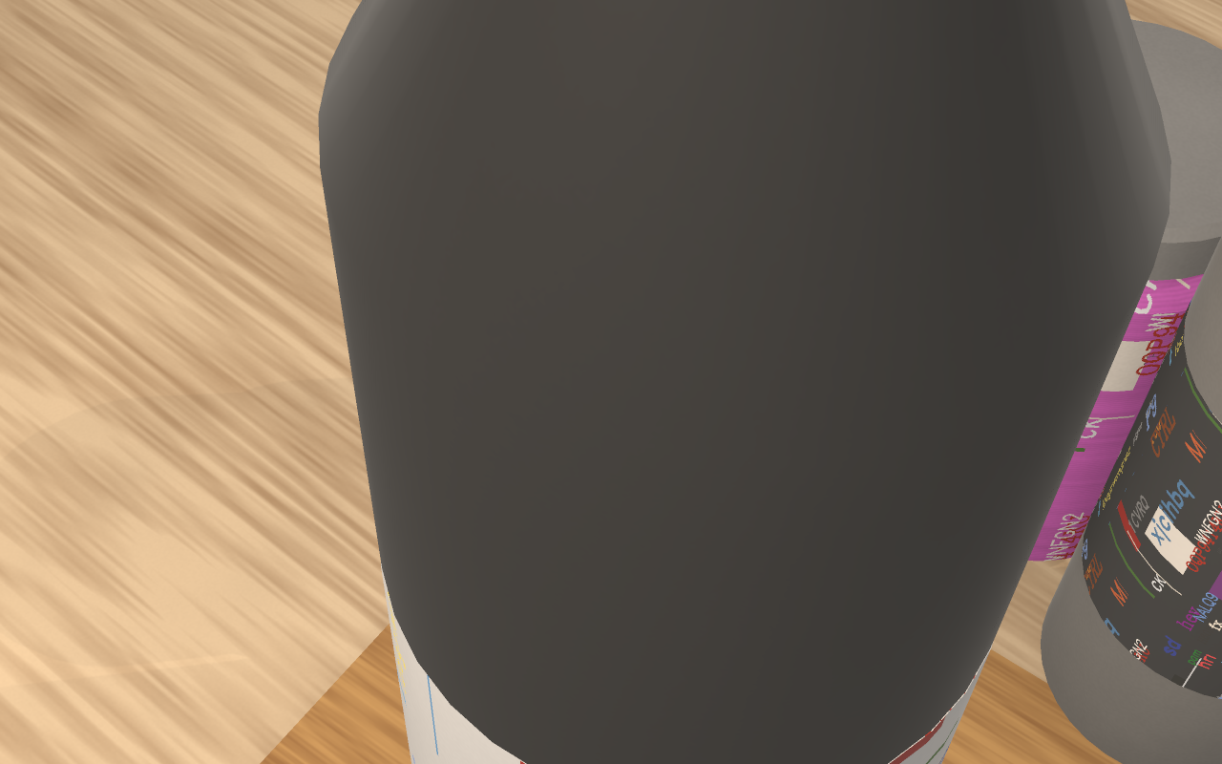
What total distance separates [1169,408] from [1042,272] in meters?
0.179

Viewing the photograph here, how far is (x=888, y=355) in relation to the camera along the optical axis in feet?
0.484

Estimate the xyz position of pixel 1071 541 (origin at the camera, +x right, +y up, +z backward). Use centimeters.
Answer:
(11.0, -3.8, -40.7)

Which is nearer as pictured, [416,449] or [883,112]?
[883,112]

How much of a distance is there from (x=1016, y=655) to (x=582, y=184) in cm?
29.0

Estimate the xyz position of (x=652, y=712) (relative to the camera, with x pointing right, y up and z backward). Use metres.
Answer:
(0.005, -0.037, -0.192)

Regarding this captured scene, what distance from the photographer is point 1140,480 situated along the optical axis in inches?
13.14

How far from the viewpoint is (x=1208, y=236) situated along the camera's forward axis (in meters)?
0.326

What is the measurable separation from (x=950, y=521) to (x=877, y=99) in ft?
0.161

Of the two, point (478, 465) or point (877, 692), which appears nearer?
point (478, 465)

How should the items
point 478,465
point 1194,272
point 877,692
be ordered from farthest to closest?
point 1194,272
point 877,692
point 478,465

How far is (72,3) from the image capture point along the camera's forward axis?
534 mm

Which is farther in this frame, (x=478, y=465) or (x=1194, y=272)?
(x=1194, y=272)

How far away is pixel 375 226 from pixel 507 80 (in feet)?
0.076

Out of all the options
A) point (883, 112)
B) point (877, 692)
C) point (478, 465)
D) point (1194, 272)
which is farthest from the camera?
point (1194, 272)

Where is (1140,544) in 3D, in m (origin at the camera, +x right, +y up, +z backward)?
(0.105, -0.032, -0.338)

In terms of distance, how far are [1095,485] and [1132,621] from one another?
0.146 ft

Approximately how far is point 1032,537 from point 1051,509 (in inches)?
8.13

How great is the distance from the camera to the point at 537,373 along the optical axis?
15.2cm

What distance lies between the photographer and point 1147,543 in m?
0.336

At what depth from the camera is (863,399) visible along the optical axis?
0.149 meters

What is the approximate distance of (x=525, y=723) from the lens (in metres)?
0.206

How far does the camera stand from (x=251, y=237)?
477 millimetres
